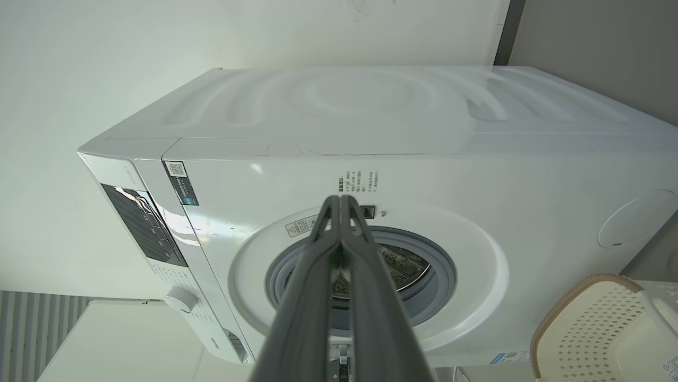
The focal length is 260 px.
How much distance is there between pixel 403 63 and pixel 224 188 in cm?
70.0

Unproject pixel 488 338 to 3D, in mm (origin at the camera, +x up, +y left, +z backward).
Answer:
(-328, -329, -553)

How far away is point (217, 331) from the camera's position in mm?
557

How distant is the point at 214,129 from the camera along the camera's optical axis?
1.156 ft

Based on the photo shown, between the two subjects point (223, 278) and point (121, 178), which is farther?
point (223, 278)

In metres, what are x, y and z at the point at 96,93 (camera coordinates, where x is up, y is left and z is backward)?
(0.304, 0.780, -0.826)

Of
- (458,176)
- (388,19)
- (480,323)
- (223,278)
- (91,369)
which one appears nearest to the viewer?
(458,176)

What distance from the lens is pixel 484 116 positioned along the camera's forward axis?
1.263 ft

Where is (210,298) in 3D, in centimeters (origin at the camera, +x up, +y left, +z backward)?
(-20.2, 22.9, -47.2)

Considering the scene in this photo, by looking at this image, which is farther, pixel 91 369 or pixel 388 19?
pixel 91 369

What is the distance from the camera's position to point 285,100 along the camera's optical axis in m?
0.457

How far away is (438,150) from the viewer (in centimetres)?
29.9

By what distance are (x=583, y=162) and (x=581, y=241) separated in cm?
15.3

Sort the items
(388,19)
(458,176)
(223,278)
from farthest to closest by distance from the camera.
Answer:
(388,19)
(223,278)
(458,176)

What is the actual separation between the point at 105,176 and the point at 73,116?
2.788ft

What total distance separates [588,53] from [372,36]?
50.9 cm

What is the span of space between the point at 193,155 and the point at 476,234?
15.75 inches

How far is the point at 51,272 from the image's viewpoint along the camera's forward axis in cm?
138.1

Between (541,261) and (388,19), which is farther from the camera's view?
(388,19)

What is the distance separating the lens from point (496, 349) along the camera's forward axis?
590 mm

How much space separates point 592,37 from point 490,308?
582 millimetres

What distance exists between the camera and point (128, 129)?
0.351m

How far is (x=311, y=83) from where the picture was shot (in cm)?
55.5
